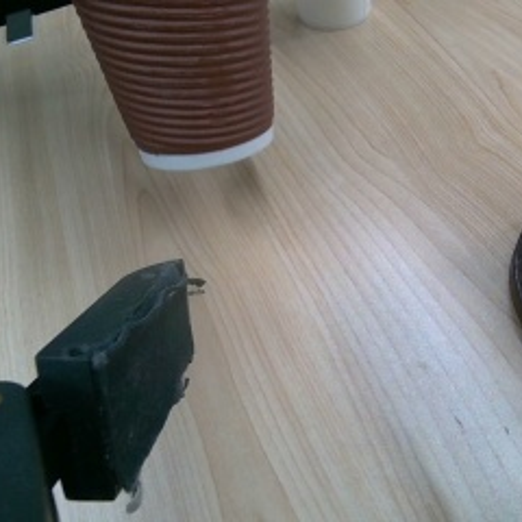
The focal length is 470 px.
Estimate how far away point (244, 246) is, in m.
0.236
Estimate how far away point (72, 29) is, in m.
0.381
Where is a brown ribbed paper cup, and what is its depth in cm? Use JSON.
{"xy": [181, 48], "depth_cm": 16.6}
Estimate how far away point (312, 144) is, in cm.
27.4
